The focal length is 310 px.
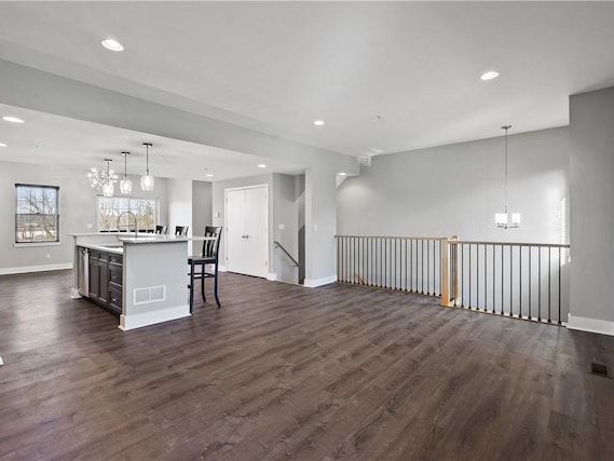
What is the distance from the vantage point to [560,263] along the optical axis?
5173 mm

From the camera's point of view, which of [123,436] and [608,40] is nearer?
[123,436]

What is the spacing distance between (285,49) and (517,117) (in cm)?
387

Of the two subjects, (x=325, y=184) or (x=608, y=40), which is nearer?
(x=608, y=40)

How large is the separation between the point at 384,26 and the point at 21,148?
5.94 meters

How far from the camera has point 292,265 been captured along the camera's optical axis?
783 cm

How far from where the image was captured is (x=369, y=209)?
789 cm

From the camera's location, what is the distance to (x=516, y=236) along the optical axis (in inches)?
231

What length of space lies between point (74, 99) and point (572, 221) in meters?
5.89

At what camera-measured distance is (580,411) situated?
223 cm

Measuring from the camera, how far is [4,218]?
7411 millimetres

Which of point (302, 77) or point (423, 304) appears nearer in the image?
point (302, 77)

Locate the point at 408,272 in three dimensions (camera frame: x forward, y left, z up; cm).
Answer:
(744, -239, -99)

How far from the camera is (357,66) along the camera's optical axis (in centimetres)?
308

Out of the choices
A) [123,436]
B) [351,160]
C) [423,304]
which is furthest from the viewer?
[351,160]

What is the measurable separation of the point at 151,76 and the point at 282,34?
1.56 m

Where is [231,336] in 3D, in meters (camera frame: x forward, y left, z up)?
(3.63, 0.88, -1.23)

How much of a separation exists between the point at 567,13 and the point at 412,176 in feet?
15.7

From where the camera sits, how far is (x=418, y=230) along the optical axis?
23.2 ft

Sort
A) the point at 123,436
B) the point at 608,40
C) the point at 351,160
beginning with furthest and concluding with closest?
the point at 351,160 → the point at 608,40 → the point at 123,436

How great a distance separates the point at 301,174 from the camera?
300 inches

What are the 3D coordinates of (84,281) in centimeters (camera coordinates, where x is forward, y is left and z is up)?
(521, 375, -86)

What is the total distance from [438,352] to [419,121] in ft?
11.0
